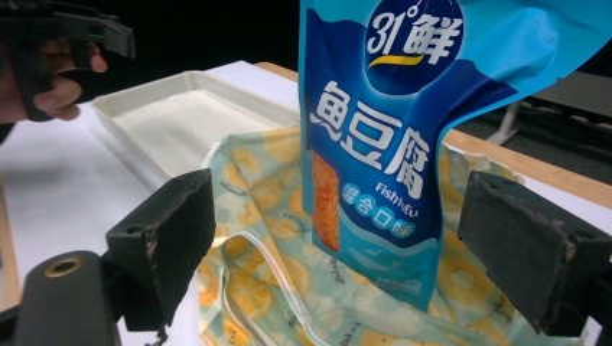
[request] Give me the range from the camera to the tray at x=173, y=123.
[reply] The z-distance from the camera to the tray at x=173, y=123 is 53.1 centimetres.
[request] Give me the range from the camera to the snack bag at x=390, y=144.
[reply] The z-distance from the camera to the snack bag at x=390, y=144 is 20.4 centimetres.
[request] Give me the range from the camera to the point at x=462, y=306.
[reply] The z-distance from the camera to the point at x=462, y=306 is 25.0 centimetres.
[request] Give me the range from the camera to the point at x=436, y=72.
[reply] The z-distance from the camera to the point at x=436, y=72 is 17.8 centimetres.
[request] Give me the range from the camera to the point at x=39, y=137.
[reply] The z-distance from the camera to the point at x=39, y=137 is 50.2 centimetres.
